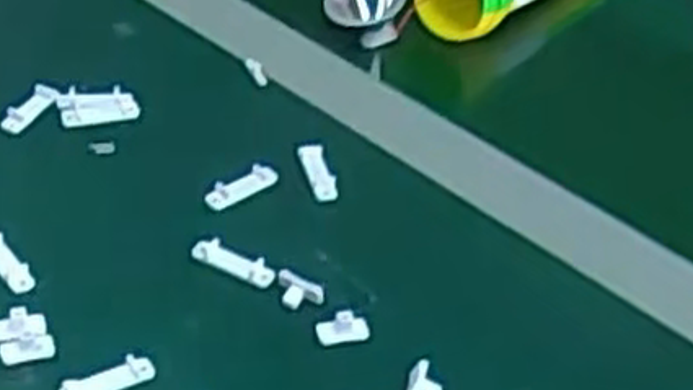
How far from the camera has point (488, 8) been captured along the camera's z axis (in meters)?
0.67

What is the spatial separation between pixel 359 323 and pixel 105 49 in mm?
236

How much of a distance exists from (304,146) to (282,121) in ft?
0.09

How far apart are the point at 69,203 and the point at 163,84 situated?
106mm

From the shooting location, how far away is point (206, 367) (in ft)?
1.51

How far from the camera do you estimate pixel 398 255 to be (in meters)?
0.53

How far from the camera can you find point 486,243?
538 millimetres

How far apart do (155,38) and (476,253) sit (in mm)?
228

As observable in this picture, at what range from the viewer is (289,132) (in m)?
0.58

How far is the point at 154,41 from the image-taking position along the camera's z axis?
2.109ft

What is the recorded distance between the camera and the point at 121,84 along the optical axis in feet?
1.95

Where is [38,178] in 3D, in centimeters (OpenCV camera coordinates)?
(-14.6, -0.8, 54.6)

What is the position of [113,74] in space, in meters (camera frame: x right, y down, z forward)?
(-0.122, -0.063, 0.605)

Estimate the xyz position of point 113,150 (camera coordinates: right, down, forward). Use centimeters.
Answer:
(-11.4, -2.1, 56.5)

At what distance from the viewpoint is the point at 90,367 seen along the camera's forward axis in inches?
17.77

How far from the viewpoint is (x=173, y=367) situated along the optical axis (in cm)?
46.0

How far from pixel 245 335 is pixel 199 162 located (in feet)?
0.36

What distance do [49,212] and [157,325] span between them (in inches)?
3.38
